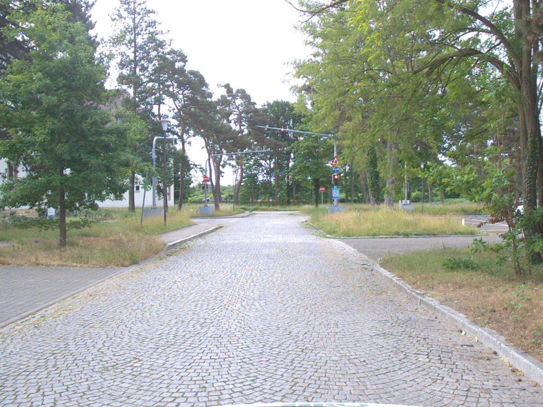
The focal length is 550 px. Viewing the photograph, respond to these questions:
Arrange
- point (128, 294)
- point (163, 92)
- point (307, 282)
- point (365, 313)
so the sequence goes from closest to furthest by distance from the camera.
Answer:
1. point (365, 313)
2. point (128, 294)
3. point (307, 282)
4. point (163, 92)

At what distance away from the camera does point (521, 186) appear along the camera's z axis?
31.0 feet

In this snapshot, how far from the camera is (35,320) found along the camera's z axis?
8224mm

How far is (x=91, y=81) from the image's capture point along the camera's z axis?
16.3m

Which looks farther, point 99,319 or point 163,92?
point 163,92

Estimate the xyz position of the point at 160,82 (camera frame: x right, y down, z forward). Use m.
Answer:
(-11.68, -12.13, 58.12)

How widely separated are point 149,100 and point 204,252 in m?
44.9

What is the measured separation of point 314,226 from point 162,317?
90.1ft

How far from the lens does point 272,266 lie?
43.3 feet

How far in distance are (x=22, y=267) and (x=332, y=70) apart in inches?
357

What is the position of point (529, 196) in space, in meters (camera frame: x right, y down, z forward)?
(5.32, -0.13, 11.08)

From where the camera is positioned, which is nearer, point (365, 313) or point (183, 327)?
point (183, 327)

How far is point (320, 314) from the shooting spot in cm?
767

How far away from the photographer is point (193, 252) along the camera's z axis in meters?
17.5

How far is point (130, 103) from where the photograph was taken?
56656 millimetres

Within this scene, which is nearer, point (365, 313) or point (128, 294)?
point (365, 313)

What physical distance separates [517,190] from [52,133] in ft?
40.9

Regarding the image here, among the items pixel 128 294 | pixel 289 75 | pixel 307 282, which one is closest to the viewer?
pixel 128 294

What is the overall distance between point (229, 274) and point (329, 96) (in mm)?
6124

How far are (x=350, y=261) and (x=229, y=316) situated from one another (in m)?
7.73

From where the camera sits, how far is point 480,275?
31.5 ft

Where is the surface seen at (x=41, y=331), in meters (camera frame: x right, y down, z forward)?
(-2.89, 1.53, 7.03)

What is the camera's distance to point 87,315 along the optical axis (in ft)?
26.6
